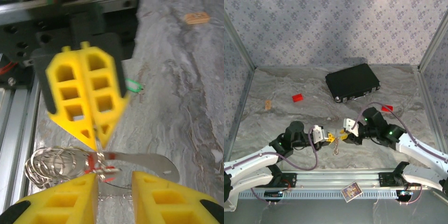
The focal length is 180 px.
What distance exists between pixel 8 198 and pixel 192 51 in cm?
46.1

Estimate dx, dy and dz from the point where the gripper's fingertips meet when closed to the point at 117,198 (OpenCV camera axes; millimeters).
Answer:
(6, 85, 158)

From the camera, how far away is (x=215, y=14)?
1.720 ft

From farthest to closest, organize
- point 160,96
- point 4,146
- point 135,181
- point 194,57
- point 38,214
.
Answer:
1. point 194,57
2. point 160,96
3. point 4,146
4. point 135,181
5. point 38,214

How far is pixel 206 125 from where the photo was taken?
321 millimetres

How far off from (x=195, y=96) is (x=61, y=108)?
316 mm

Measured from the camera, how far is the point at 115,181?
0.26 meters

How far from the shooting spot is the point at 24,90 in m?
0.35

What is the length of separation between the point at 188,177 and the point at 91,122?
22.5 centimetres

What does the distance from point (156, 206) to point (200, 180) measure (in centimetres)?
25.0

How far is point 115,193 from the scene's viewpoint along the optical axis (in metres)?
0.26

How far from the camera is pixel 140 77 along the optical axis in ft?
1.23

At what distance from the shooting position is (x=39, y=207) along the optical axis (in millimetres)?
61

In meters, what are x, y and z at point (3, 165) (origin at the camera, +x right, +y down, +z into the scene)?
(-0.161, 0.080, 0.270)

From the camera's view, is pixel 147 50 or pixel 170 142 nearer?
pixel 170 142

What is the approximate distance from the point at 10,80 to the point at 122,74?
11.99 inches

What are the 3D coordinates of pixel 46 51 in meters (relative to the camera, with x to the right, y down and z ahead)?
(-0.038, -0.036, 0.107)

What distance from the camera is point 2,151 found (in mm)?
281

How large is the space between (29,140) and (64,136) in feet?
0.18

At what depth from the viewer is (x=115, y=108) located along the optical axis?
0.11 m

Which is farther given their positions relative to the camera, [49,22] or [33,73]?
[33,73]

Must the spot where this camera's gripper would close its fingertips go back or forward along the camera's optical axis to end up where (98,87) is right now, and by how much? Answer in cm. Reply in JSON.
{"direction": "forward", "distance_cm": 1.9}

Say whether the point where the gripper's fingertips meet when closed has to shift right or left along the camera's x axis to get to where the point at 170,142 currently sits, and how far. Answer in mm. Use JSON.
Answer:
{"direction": "right", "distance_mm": 94}

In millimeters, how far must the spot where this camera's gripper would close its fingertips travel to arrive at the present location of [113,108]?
42

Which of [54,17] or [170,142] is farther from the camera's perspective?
[170,142]

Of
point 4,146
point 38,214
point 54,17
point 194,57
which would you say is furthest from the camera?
point 194,57

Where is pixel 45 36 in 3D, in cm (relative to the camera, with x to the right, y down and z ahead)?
(-4.1, -4.7, 11.3)
